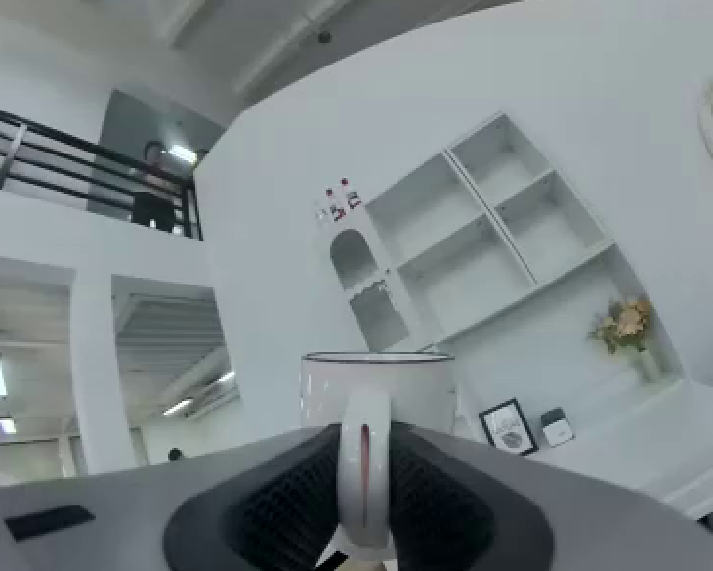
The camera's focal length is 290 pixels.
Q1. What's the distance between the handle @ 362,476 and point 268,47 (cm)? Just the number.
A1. 568

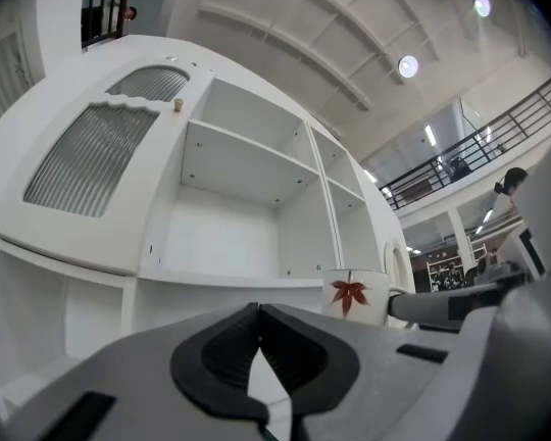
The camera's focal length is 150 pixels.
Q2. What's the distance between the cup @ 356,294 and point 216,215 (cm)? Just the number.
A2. 47

